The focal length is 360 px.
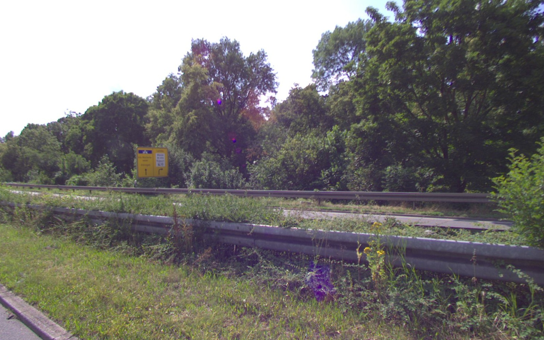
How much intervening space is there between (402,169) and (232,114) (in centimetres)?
3296

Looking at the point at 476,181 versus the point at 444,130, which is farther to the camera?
the point at 444,130

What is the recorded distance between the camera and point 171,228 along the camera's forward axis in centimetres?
558

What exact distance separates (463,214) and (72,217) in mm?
12014

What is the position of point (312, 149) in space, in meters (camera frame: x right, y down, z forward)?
(2.57, -1.28, 22.95)

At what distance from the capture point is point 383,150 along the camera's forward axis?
17.6 metres

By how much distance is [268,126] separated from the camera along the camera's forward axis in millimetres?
58424

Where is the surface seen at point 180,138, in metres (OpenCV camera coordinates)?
(-8.73, -2.89, 33.64)

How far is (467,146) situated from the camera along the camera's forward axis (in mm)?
15395

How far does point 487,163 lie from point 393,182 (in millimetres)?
4198

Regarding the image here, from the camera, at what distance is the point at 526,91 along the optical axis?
41.9 ft

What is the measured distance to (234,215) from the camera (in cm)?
481

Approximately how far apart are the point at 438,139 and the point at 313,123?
2740cm

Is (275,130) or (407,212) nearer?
(407,212)

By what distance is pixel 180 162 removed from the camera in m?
30.0

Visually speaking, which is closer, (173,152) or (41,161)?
(173,152)

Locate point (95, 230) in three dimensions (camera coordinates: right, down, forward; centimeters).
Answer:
(-341, 114, 665)

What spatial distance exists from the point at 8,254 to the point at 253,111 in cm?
3502

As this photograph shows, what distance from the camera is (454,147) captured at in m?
17.1

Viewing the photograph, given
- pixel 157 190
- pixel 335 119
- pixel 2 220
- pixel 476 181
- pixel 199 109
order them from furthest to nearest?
pixel 335 119
pixel 199 109
pixel 157 190
pixel 476 181
pixel 2 220

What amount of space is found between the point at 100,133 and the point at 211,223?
71053 mm

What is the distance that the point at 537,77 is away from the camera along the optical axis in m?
12.7

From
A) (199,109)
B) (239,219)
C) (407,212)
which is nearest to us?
(239,219)
